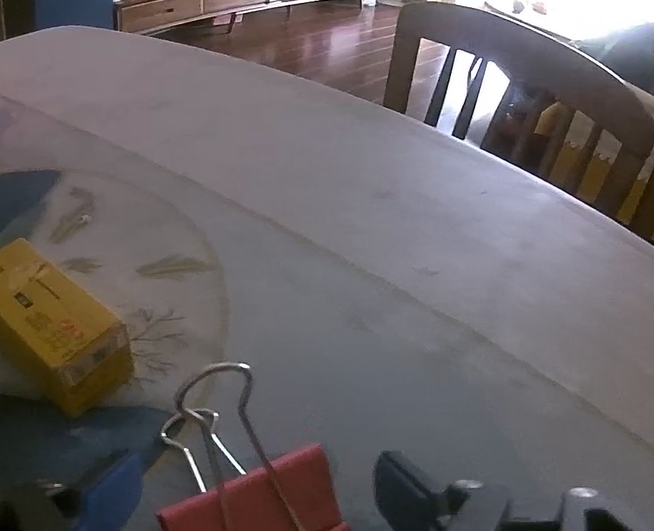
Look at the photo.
In this image, the depth of the round table at (416, 220) is roughly 28.8cm.
The distance between the lens and the red binder clip at (255, 516) is 13.2cm.
Comparing the point at (481, 156) with the point at (256, 380), the nearer to the camera is the point at (256, 380).
With the point at (429, 348) set to zero depth, the point at (527, 244) sits at 7.3cm.
Of the yellow box at (52, 322) and the point at (494, 233), the one farther from the camera is the point at (494, 233).
Between the point at (577, 36) and the point at (10, 110), the more distant from the lens is the point at (577, 36).
distance from the yellow box at (52, 322) to the red binder clip at (255, 516) is roughly 9.1cm
